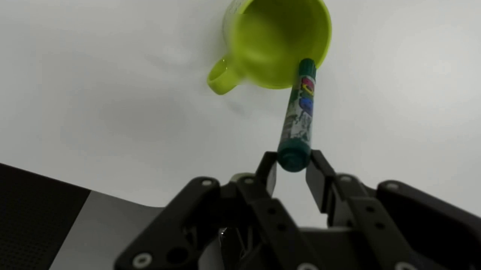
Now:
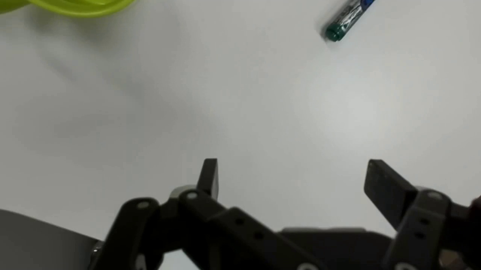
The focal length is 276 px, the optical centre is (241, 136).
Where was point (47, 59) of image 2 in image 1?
[230, 101]
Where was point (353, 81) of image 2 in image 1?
[463, 70]
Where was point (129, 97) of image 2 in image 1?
[280, 117]
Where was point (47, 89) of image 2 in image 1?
[230, 121]
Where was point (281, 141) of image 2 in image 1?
[396, 131]
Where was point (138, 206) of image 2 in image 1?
on the gripper
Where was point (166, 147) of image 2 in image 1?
hidden
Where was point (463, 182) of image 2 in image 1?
out of view
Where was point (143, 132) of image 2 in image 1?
hidden
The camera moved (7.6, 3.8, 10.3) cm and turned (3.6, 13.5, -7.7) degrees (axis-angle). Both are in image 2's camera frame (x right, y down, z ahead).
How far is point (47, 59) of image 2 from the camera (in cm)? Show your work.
Match in image 1: (230, 101)
Lens distortion: small
Corrected for the turn = (230, 101) rotated by (-3.6, -13.5, 7.7) degrees = (167, 112)
Disparity in x = 167 - 47 = 120 px
Pixels from centre = 167 - 241 = -74 px
Depth = (focal length × move right - pixels from centre × move ahead) / disparity = (276 × 7.6 - (-74) × 10.3) / 120 = (2097.6 - (-762.2)) / 120 = 2859.8 / 120 = 23.8 cm
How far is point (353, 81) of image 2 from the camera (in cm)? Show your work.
Match in image 1: (463, 70)
Lens distortion: small
Corrected for the turn = (463, 70) rotated by (-3.6, -13.5, 7.7) degrees = (375, 118)
Disparity in y = 118 - 81 = 37 px
Pixels from centre = 118 - 136 = -18 px
Depth = (focal length × move down - pixels from centre × move ahead) / disparity = (276 × 3.8 - (-18) × 10.3) / 37 = (1048.8 - (-185.4)) / 37 = 1234.2 / 37 = 33.4 cm
